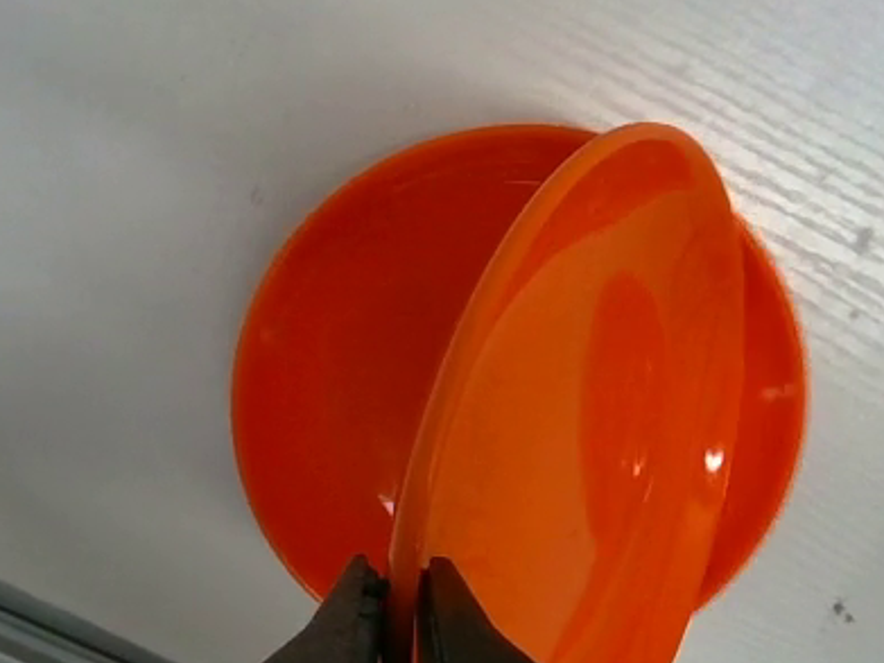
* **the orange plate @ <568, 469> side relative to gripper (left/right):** right
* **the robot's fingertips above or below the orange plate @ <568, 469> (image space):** below
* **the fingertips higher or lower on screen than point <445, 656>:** higher
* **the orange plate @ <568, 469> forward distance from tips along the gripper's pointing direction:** 3.5 cm
